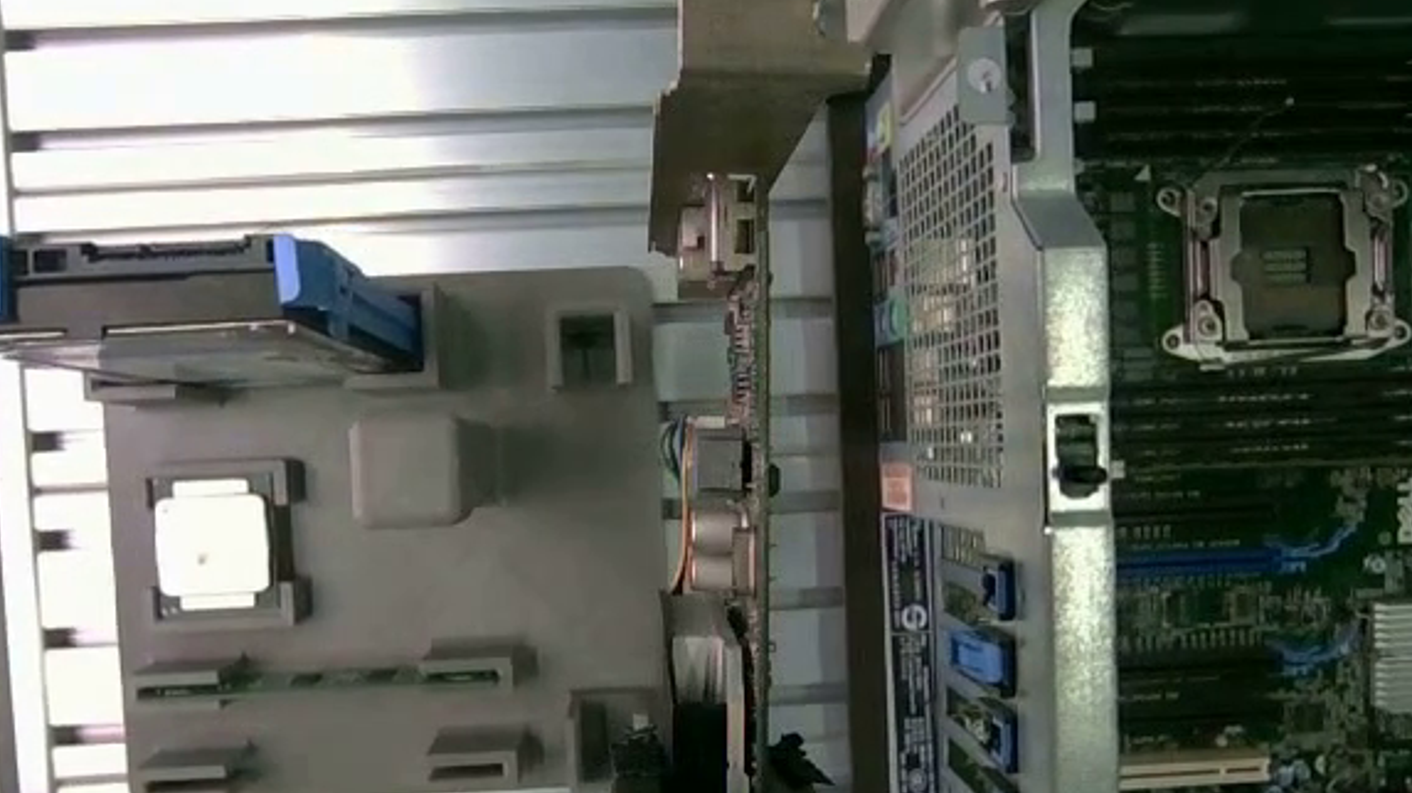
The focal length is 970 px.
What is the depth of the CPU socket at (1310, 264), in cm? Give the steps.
Physical span ≈ 8.3 cm
Endpoints: (1187, 271), (1391, 260)
Span in pixels = √((1391 − 1187)² + (271 − 260)²) = 204 px
Depth = focal length × physical span / span in pixels = 970 × 8.3 / 204 = 39.5 cm
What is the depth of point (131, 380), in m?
0.34
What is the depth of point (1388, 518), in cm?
38.8
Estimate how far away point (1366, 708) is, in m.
0.39
